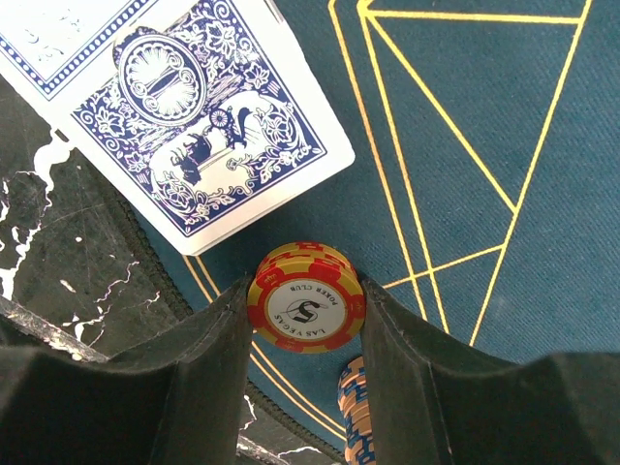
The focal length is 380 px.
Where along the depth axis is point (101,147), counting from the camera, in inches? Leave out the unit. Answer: 4.1
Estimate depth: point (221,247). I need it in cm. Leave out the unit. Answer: 14.2
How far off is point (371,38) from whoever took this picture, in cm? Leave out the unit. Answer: 10.5
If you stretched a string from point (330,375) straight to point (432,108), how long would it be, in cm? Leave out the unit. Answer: 12.4
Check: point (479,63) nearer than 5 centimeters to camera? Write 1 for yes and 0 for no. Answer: 0
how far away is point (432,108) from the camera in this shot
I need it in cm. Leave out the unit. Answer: 11.5
